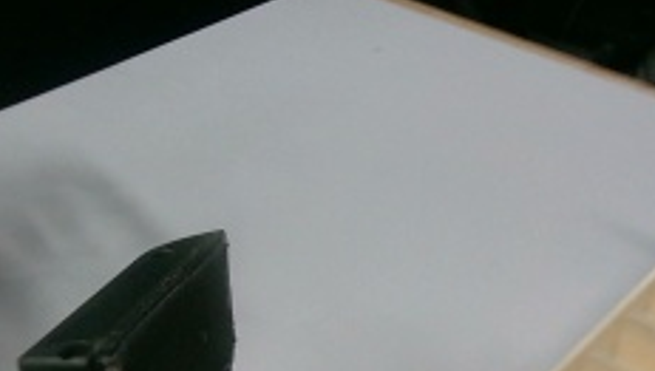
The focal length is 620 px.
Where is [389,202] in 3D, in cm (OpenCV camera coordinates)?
(4.2, 1.2, 40.9)

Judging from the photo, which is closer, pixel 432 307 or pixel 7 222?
pixel 432 307

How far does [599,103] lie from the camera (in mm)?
461

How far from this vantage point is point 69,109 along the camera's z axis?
22.82 inches

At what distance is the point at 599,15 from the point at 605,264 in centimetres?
147.6

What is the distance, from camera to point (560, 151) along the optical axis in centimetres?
42.3

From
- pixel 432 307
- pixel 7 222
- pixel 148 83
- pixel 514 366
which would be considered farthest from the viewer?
pixel 148 83

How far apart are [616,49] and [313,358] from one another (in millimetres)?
1632

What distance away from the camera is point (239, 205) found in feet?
1.422

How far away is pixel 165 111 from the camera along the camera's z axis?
0.549m

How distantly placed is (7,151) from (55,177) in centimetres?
7.0

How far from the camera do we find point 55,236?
0.439 meters

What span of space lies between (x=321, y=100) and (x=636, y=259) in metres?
0.287

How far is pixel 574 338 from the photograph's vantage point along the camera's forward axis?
0.979 ft

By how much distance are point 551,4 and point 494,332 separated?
5.073 feet

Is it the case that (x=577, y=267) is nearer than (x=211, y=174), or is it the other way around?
(x=577, y=267)

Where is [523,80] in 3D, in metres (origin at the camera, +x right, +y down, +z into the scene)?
(0.163, -0.087, 0.502)

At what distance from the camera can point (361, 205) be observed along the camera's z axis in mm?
412

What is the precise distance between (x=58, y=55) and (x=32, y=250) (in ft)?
2.627

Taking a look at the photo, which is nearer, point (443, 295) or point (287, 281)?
point (443, 295)

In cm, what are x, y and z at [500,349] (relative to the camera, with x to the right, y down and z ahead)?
(8.9, 8.4, 30.2)

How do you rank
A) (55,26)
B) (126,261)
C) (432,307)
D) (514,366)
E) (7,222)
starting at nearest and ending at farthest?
(514,366)
(432,307)
(126,261)
(7,222)
(55,26)

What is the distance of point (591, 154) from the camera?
413mm
